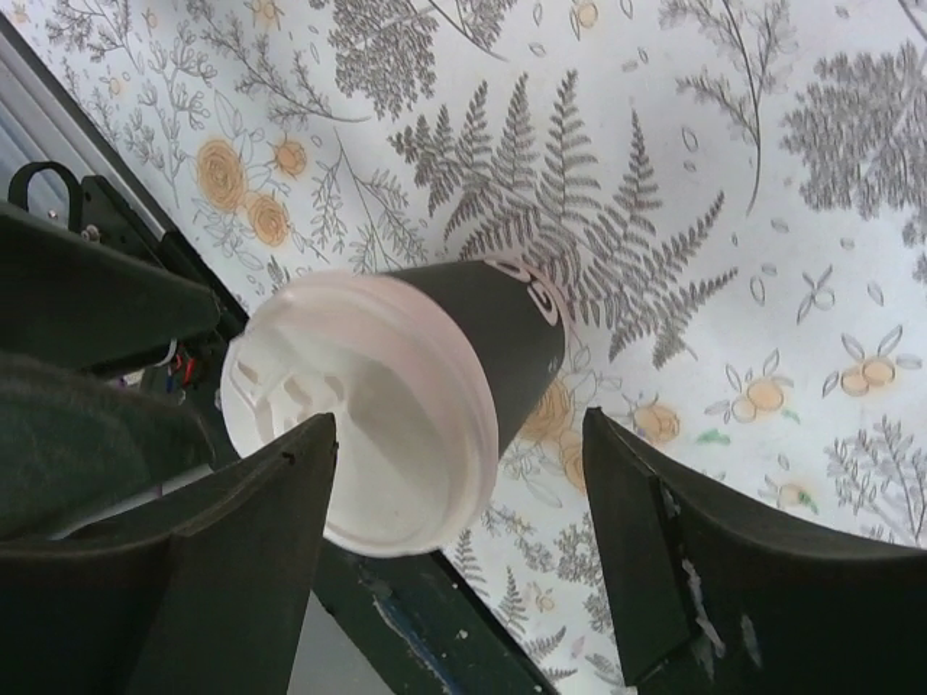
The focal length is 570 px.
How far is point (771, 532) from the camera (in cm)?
7.4
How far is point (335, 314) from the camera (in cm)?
14.7
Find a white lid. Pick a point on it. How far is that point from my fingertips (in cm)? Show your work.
Where the fingertips would meet: at (458, 427), depth ≈ 14.9 cm
White lid: at (365, 351), depth ≈ 14.3 cm
Ahead = object depth - fingertip depth = 14.3 - 14.9 = -0.6 cm
Right of the fingertips ≈ -2.3 cm
Down from the fingertips ≈ -2.0 cm
Distance = √(ahead² + right² + down²) = √((-0.6)² + (-2.3)² + (-2.0)²) = 3.1 cm
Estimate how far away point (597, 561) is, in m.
0.28
